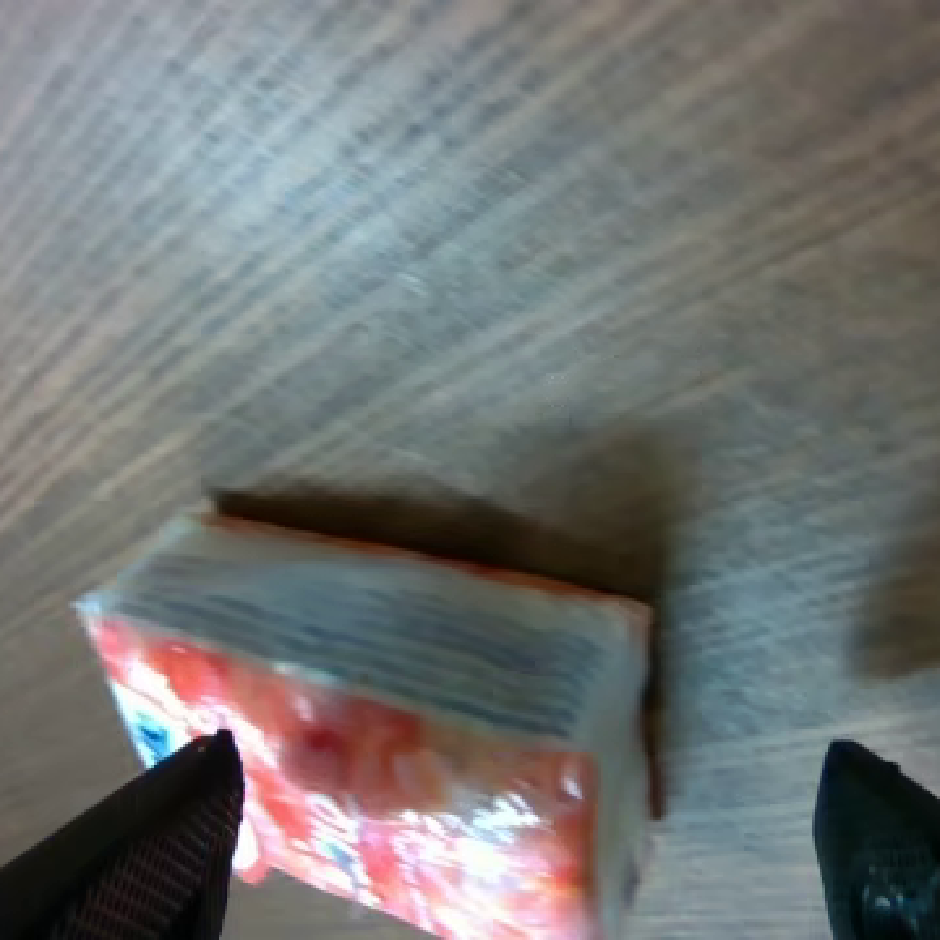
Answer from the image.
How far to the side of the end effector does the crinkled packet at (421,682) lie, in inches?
Left 0.4 inches
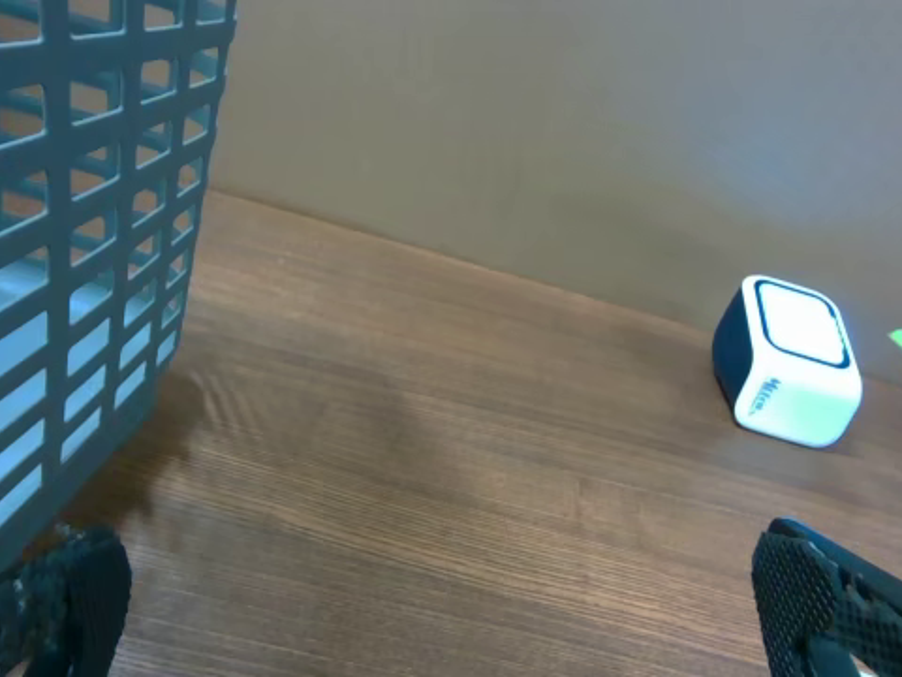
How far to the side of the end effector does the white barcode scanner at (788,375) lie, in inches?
Right 10.1 inches
